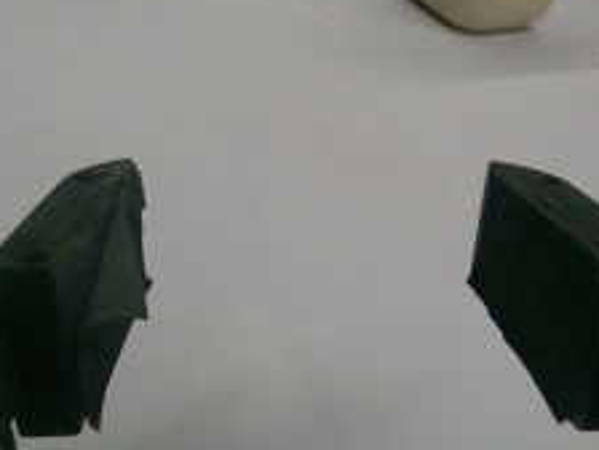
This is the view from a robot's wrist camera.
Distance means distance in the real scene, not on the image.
From pixel 54,421 to pixel 298,156 it is 17.2 cm.
Of pixel 298,156 and pixel 338,376, the one nearer the lens is pixel 338,376.
The distance from the camera to pixel 54,421 comes out to 7.9 cm.
The scene depth at pixel 330,432 is 15.1 cm.
The distance from the camera to pixel 365,384 comes out to 16.4 cm.
Between pixel 175,129 and pixel 541,360, the more distant from the lens is pixel 175,129.
The 3D distance between pixel 541,360 and pixel 365,384 comes to 7.9 cm.
